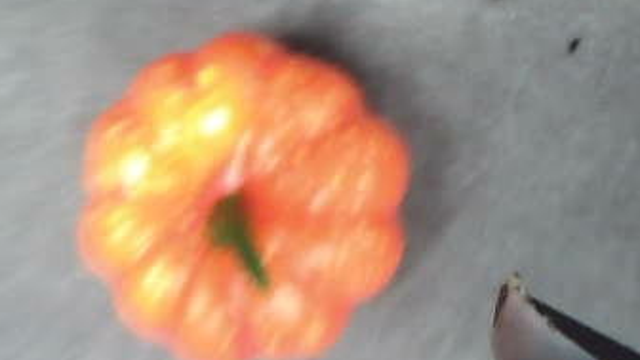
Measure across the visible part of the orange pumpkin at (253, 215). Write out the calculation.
Physical span: about 7.6 cm
Edge pixels: (125, 98), (353, 307)
Span in pixels = sqrt((353 - 125)^2 + (307 - 98)^2) = 309 px
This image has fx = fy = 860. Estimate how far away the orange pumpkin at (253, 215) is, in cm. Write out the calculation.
Distance from the camera = focal length * physical span / span in pixels = 860 * 7.6 / 309 = 21.2 cm
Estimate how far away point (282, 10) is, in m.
0.255
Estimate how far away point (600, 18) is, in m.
0.241
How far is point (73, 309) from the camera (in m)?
0.258
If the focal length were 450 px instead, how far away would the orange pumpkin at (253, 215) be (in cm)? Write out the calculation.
Distance from the camera = focal length * physical span / span in pixels = 450 * 7.6 / 309 = 11.1 cm
